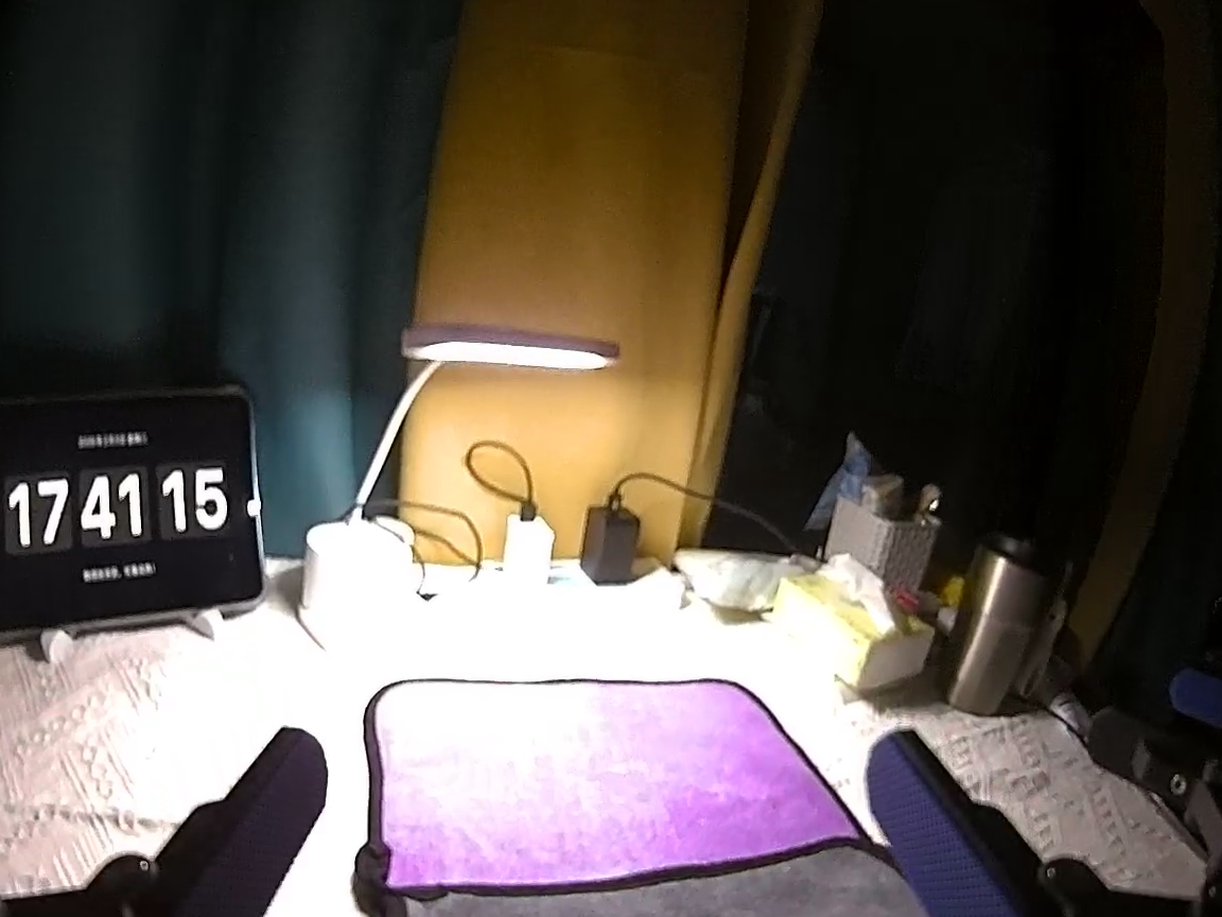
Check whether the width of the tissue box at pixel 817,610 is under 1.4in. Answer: no
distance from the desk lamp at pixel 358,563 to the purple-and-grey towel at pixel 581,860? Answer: 11.2in
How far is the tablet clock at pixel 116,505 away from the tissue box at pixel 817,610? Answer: 23.1in
